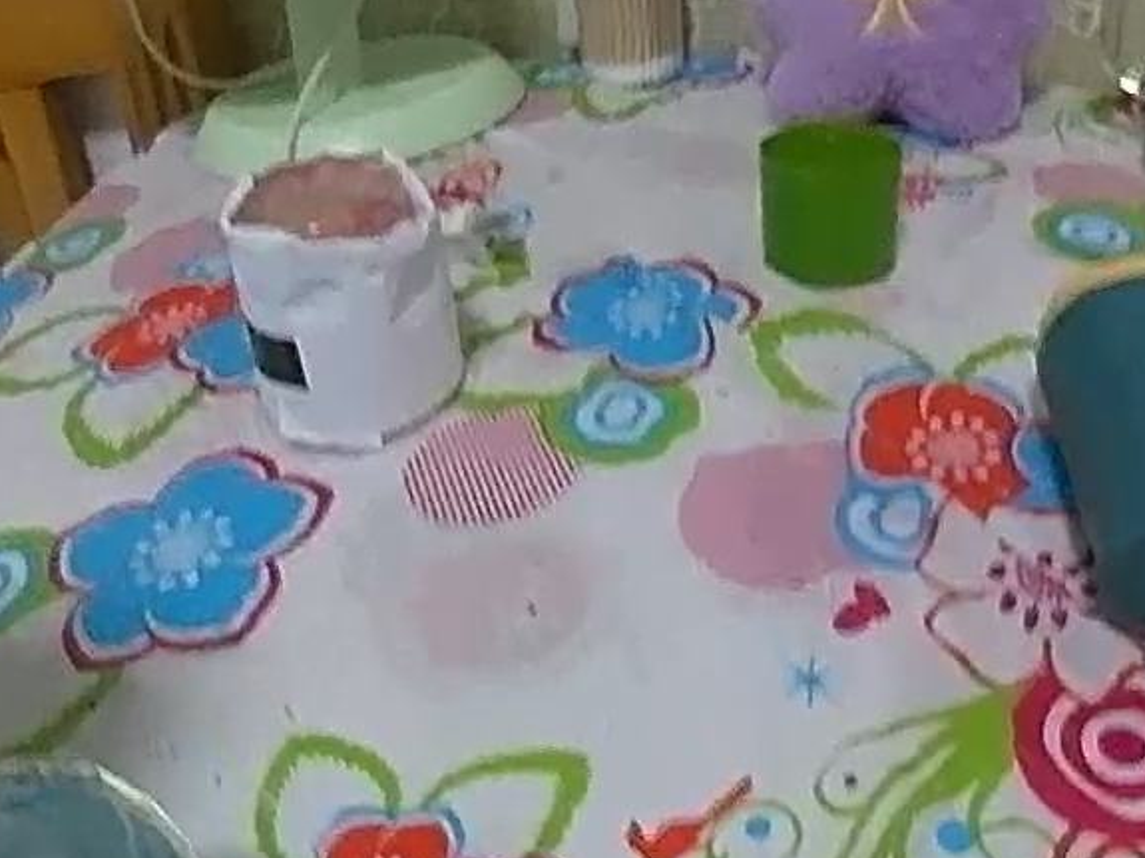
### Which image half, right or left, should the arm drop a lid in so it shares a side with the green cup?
Right

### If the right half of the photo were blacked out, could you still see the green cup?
No

